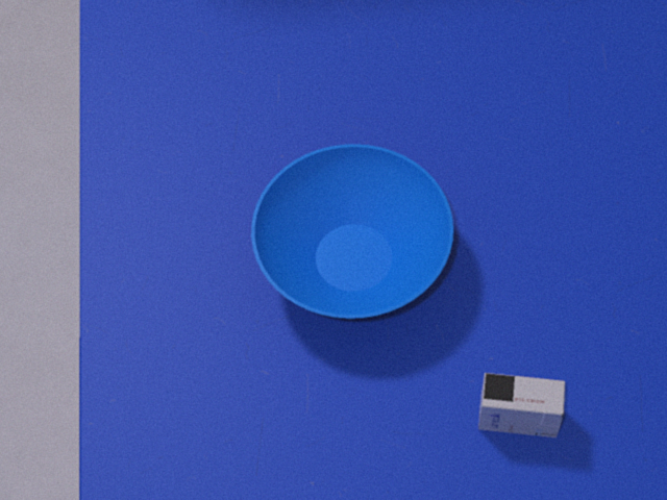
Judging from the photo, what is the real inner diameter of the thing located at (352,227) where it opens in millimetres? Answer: approximately 169mm
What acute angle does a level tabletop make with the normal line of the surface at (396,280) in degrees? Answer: approximately 49°
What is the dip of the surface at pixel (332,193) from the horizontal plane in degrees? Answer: approximately 43°
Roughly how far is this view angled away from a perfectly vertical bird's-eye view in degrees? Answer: approximately 30°
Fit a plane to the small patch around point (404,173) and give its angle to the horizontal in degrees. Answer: approximately 54°
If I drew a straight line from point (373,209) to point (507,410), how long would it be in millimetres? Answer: approximately 239mm
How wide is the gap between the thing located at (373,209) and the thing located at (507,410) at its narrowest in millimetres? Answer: approximately 86mm
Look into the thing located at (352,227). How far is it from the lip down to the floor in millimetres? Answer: approximately 52mm
